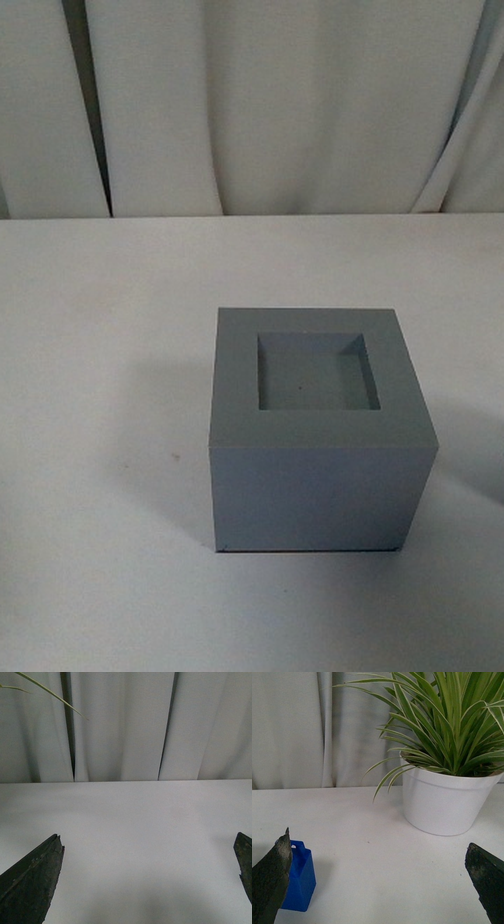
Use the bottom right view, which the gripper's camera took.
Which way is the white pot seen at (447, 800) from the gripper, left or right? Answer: right
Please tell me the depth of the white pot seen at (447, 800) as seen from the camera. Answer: ~34.5 cm
